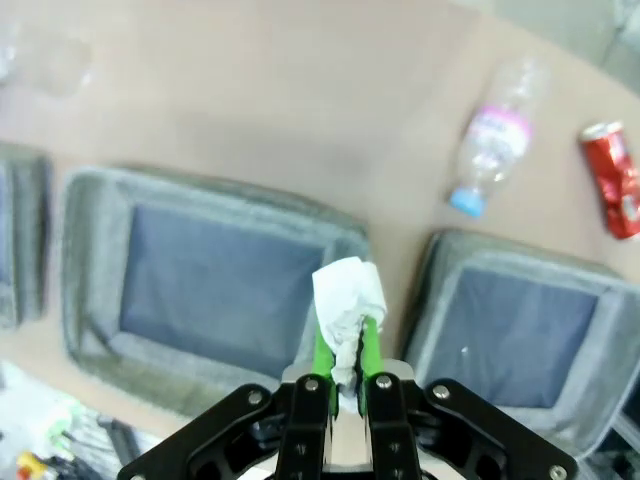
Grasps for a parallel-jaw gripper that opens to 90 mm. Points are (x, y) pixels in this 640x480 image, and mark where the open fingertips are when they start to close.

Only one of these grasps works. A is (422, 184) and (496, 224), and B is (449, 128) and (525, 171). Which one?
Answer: B

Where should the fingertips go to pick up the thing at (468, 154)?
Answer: [[479, 101], [515, 170]]

